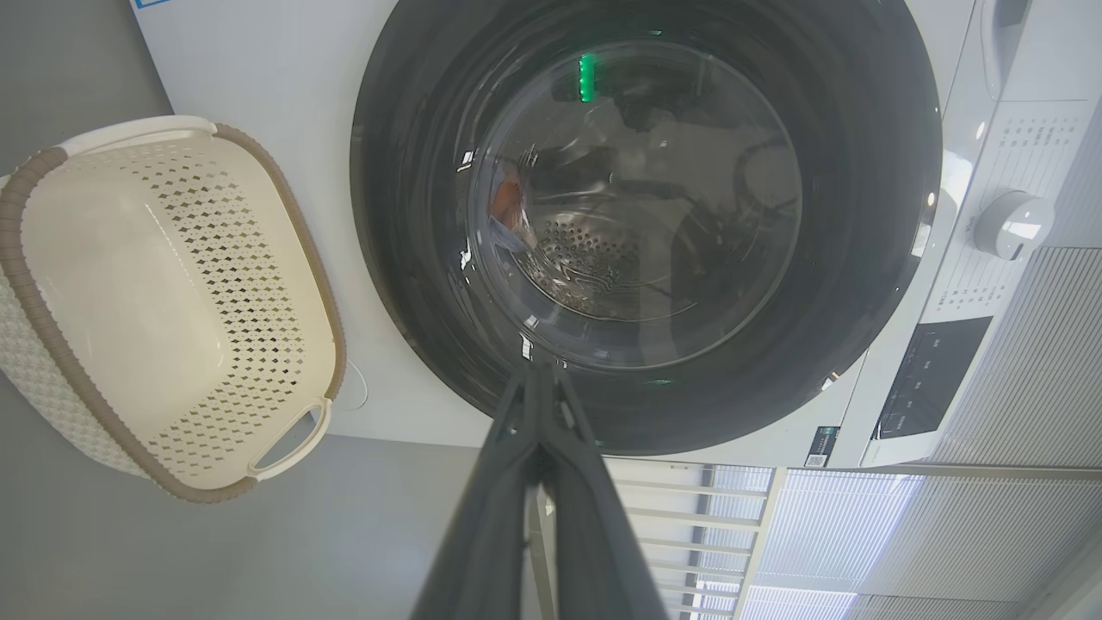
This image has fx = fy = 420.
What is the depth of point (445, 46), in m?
0.308
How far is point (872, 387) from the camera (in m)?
0.397
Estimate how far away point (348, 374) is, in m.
0.511
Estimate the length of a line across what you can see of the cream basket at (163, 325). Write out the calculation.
Real size ≈ 26.9 cm
Edge pixels: (95, 131), (224, 499)
Size in the image = sqrt((224 - 95)^2 + (499 - 131)^2) = 390 px
